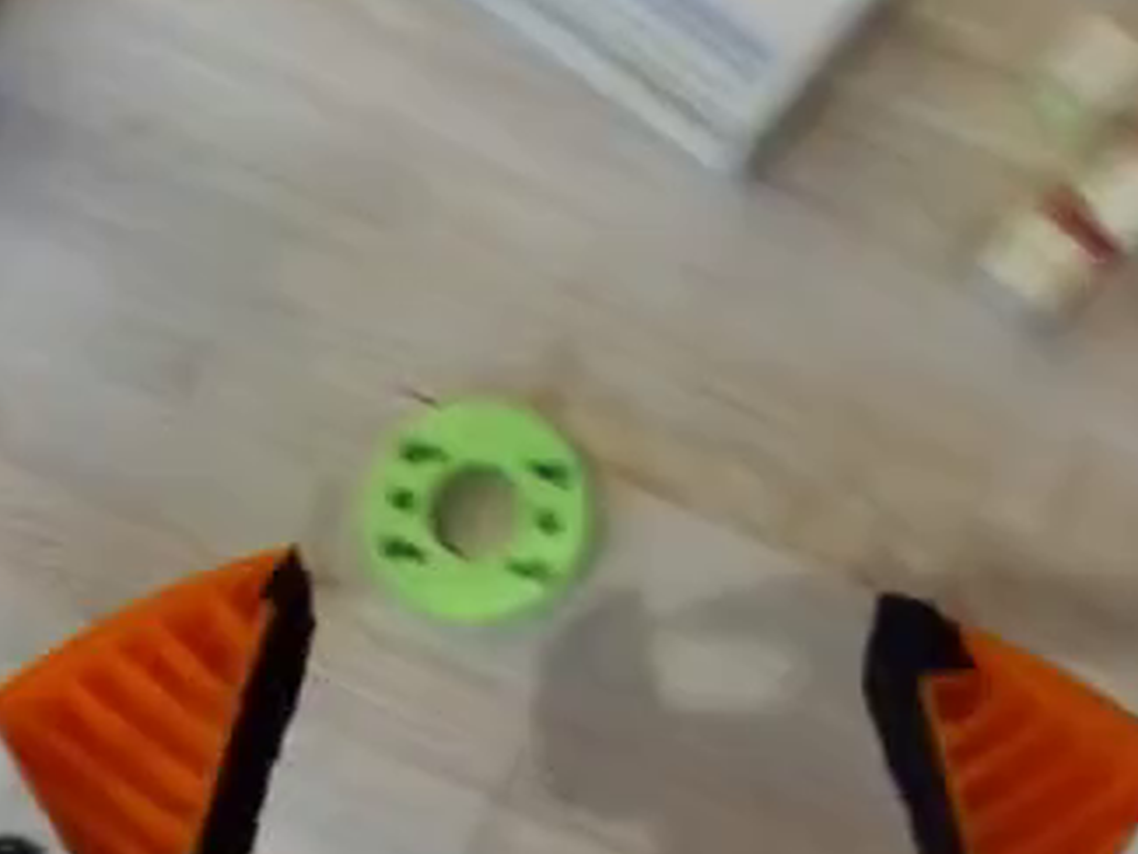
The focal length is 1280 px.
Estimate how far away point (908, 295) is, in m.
0.511
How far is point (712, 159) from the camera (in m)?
0.511
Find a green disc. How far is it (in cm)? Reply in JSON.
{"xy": [477, 435], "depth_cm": 49.6}
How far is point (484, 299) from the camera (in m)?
0.521
